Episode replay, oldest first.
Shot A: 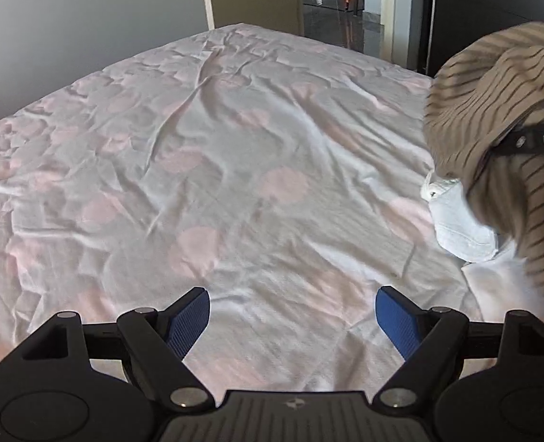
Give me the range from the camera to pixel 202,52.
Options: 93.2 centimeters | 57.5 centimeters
93.2 centimeters
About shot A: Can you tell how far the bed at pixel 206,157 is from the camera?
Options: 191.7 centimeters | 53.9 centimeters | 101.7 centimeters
53.9 centimeters
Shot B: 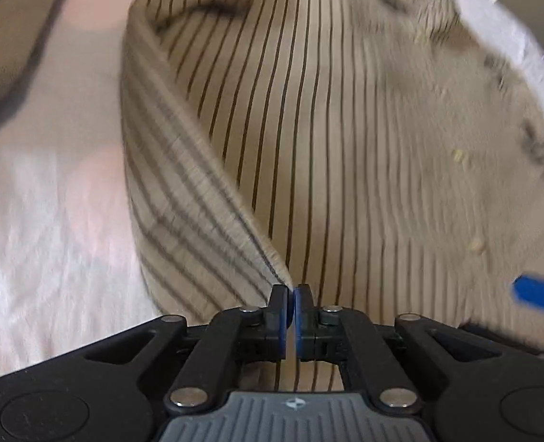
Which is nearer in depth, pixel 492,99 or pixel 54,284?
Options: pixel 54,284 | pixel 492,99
pixel 54,284
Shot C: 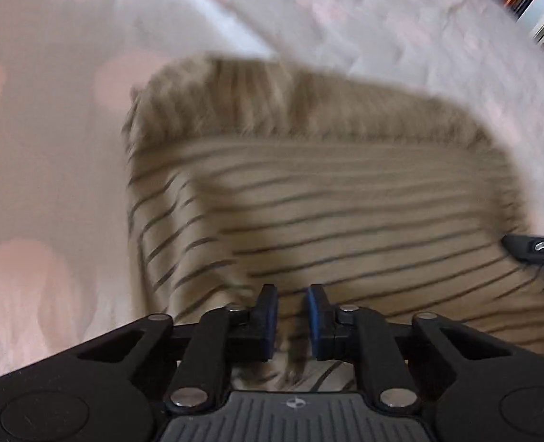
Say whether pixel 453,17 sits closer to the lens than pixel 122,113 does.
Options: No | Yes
No
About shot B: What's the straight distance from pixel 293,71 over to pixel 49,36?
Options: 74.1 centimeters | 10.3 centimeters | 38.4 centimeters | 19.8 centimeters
19.8 centimeters
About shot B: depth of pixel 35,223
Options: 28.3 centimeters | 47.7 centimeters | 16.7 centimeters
16.7 centimeters
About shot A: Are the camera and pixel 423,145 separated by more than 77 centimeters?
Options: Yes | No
No
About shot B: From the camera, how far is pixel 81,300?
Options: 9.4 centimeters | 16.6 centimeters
16.6 centimeters
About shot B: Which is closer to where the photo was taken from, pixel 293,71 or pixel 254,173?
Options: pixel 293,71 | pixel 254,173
pixel 254,173
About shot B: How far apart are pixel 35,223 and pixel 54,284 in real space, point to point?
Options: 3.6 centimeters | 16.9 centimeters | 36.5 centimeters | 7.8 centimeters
3.6 centimeters
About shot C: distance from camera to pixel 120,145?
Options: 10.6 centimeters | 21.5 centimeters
21.5 centimeters
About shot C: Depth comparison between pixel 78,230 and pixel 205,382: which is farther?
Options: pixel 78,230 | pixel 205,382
pixel 78,230
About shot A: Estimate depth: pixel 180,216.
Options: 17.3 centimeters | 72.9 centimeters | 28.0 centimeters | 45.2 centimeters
45.2 centimeters
